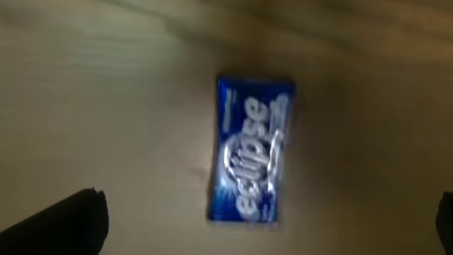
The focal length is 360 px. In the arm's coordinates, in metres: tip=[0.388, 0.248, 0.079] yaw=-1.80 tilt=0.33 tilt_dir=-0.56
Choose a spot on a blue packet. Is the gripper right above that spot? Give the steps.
Blue packet: pixel (251, 151)
Where the gripper would land: (261, 121)
Gap right in the picture ≈ -0.005 m
Gap up in the picture ≈ -0.014 m
Picture right, in the arm's axes = (cos(yaw), sin(yaw)) = (cos(-1.80), sin(-1.80)) = (-0.227, -0.974)
Picture up, in the arm's axes = (-sin(yaw), cos(yaw)) = (0.974, -0.227)
Move = gap right × picture right + gap up × picture up = -0.005 × (-0.227, -0.974) + (-0.014) × (0.974, -0.227) = (-0.013, 0.008) m
New position = tip + move = (0.388, 0.248) + (-0.013, 0.008) = (0.375, 0.256) m
Length of the move = √((-0.013)² + 0.008²) = 0.015 m
Lined up (within 0.02 m)? 0.015 < 0.02, so yes
